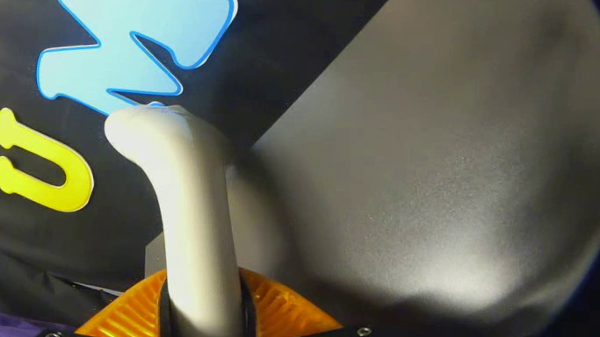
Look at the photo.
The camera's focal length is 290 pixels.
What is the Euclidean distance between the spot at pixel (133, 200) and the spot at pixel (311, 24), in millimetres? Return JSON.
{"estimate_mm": 562}
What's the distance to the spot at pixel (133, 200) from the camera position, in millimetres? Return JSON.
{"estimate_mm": 576}
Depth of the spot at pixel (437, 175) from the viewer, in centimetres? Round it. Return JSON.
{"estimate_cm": 13}
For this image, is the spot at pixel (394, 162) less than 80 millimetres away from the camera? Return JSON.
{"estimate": false}
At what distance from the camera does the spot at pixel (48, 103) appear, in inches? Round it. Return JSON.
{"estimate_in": 15}
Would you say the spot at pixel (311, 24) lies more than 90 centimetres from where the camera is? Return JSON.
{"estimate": false}
